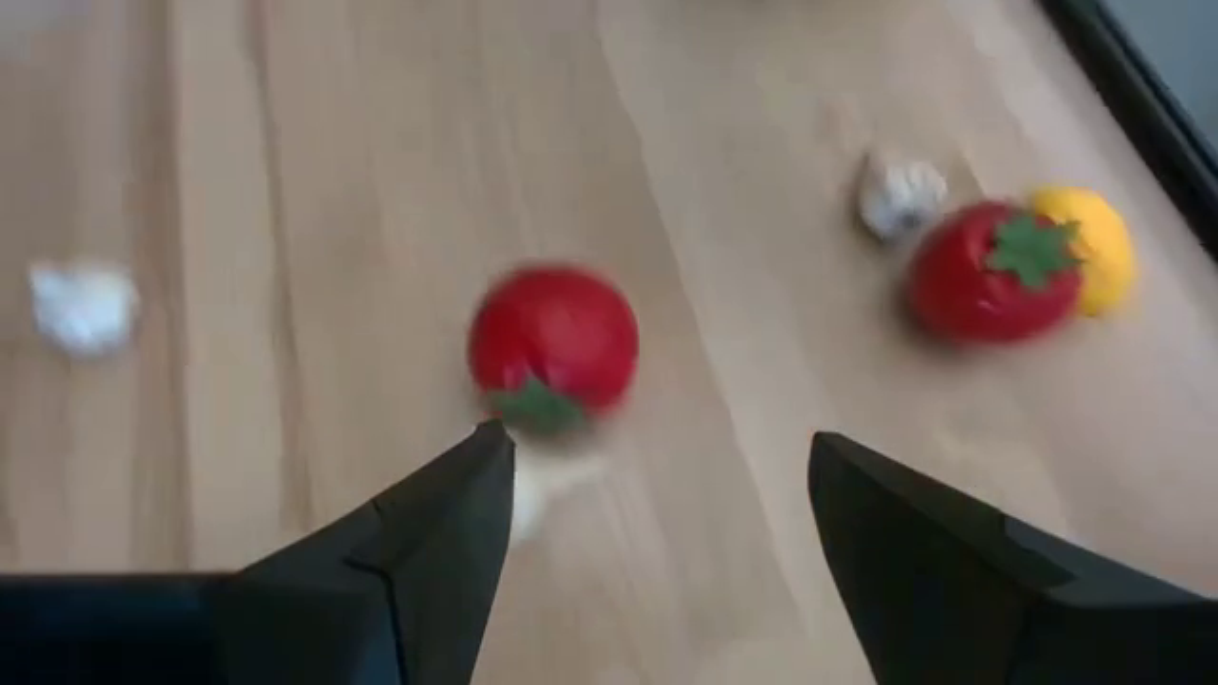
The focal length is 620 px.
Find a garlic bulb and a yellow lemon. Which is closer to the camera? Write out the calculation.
Garlic bulb: pixel (86, 301), depth ~ 25.9 cm
Yellow lemon: pixel (1072, 206), depth ~ 29.9 cm
Depths: 25.9 < 29.9
Answer: garlic bulb
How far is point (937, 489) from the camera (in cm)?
8.3
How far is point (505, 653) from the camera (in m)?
0.24
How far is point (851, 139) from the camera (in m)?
0.35
